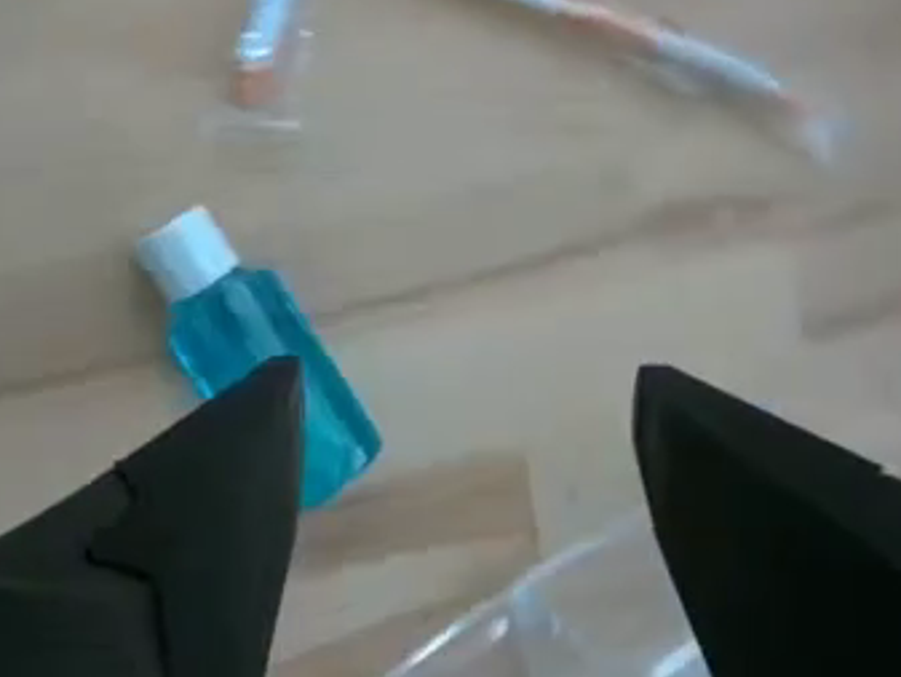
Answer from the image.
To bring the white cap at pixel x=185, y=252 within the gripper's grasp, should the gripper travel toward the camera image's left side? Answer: yes
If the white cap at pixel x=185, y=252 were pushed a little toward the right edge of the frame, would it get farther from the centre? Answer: no
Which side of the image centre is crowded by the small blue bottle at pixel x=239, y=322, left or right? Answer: left
